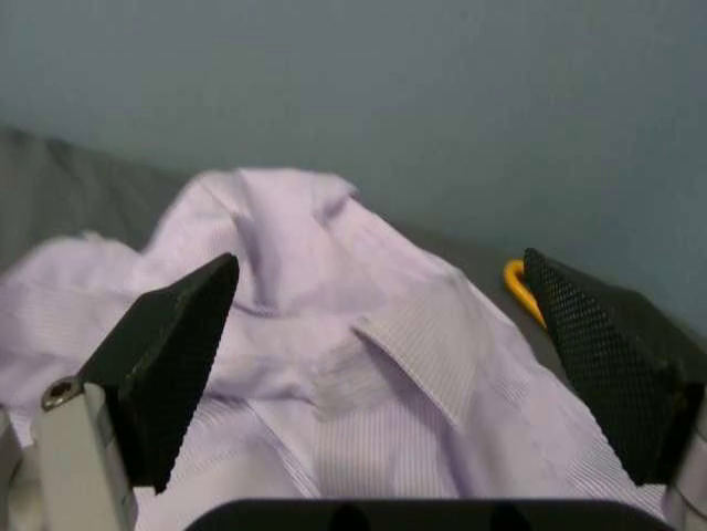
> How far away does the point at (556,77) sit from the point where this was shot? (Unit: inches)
15.9 inches.
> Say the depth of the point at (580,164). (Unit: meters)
0.451 meters.
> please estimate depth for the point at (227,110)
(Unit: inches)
18.2 inches.
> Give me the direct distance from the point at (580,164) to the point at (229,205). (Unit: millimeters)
427 millimeters.
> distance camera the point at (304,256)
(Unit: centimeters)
31.7 centimeters.
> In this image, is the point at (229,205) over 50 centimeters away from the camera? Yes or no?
No.
